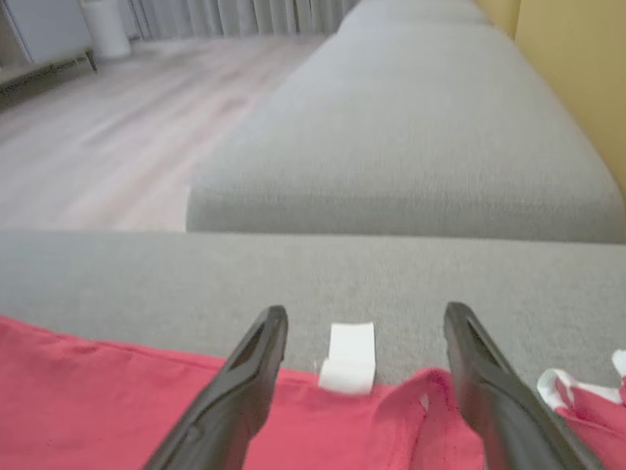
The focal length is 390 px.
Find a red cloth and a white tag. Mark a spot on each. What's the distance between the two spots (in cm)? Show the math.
Red cloth: pixel (16, 414), depth ≈ 18.5 cm
White tag: pixel (350, 363), depth ≈ 20.6 cm
Gap in the image plane ≈ 16.5 cm
Depth gap = 20.6 − 18.5 = 2.1 cm
Distance = √(gap in the image plane² + depth gap²) = √(16.5² + 2.1²) = 16.6 cm
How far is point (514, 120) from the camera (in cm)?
54.0
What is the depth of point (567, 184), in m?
0.440
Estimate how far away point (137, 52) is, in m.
2.813
